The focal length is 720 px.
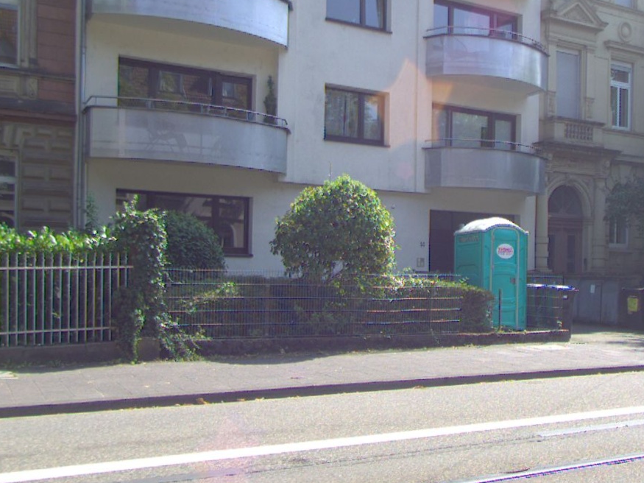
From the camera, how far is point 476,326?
1351 centimetres

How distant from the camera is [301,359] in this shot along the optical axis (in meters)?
10.4

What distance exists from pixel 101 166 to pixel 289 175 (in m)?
4.37

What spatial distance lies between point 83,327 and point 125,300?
2188mm

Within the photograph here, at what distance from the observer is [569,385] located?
888 cm

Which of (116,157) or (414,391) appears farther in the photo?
(116,157)

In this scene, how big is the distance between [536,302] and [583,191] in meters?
8.76

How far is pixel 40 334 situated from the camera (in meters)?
11.9

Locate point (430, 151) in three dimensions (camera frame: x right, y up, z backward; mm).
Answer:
(2906, 2302, -19378)

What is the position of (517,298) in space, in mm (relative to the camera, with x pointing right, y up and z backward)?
(4013, -1131, -14717)

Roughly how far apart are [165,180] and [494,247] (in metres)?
7.49

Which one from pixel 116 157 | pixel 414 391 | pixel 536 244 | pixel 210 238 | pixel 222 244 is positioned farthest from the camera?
pixel 536 244

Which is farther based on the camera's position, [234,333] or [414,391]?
[234,333]

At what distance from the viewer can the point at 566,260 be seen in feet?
77.5

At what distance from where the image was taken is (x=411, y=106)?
19508 millimetres

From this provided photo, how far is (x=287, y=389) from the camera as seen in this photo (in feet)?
28.8

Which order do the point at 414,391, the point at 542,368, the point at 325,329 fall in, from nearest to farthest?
the point at 414,391
the point at 542,368
the point at 325,329

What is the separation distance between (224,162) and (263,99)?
1.84 metres

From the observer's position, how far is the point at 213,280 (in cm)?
1231

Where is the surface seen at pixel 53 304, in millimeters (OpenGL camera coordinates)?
(-4384, -990, -11996)

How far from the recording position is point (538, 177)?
2051cm

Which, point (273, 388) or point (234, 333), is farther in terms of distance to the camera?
point (234, 333)

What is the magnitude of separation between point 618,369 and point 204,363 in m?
6.08
